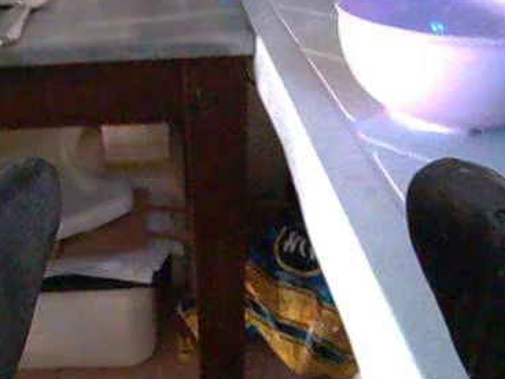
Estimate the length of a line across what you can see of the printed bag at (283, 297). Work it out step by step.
Real span ~ 23.8 cm
Endpoints: (261, 240), (315, 377)
Span in the image = sqrt((315 - 261)**2 + (377 - 240)**2) = 147 px
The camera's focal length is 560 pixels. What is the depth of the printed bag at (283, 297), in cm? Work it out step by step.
Distance = focal length * real span / span in the image = 560 * 23.8 / 147 = 90.7 cm
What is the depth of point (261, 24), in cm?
52.0
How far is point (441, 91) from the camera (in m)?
0.277
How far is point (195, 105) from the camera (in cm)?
53.0
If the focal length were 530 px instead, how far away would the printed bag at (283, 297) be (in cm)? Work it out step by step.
Distance = focal length * real span / span in the image = 530 * 23.8 / 147 = 85.8 cm
